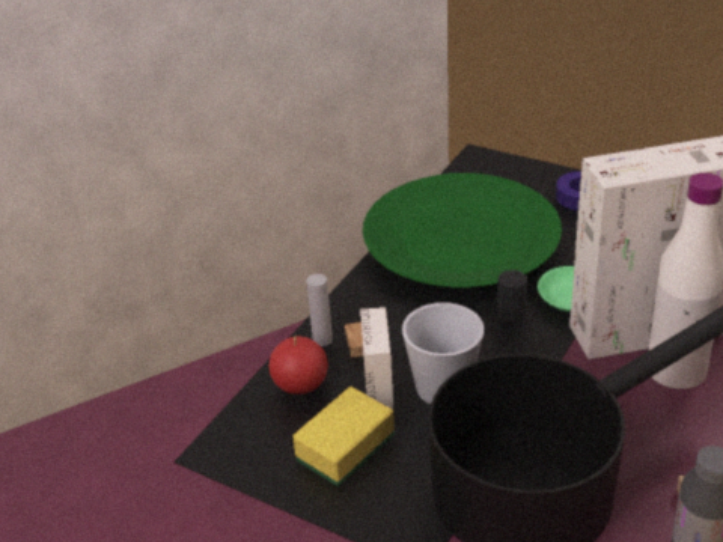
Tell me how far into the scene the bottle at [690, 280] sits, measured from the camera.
102.4 cm.
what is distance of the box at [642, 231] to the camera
105.5 cm.
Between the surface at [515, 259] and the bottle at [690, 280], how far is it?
28.5 cm.
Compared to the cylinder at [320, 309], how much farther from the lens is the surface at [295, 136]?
36.3 cm.
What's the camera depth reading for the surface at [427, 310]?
110.5 cm.
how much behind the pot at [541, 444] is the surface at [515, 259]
23.1 cm.
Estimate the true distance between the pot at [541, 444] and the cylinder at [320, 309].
27.4 cm.
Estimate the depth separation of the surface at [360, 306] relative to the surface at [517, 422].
17.2 cm.
